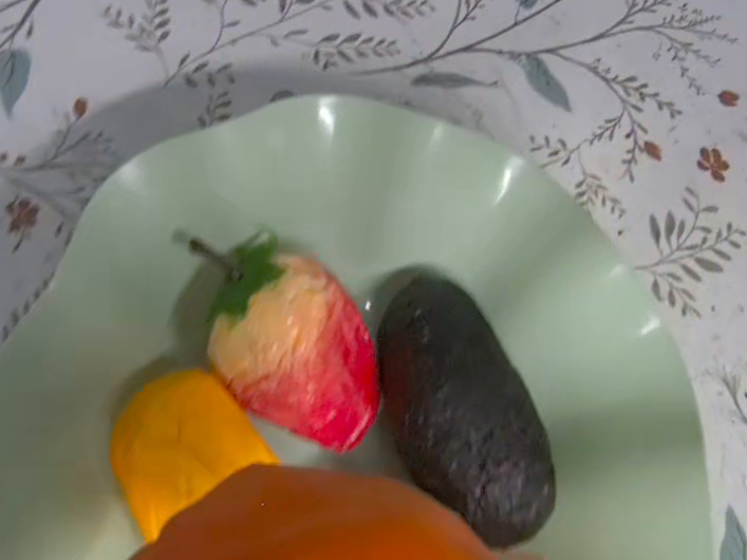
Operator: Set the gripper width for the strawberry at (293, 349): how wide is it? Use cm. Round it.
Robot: Somewhere near 6 centimetres.
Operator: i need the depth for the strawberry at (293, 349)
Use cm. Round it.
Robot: Estimated at 23 centimetres.
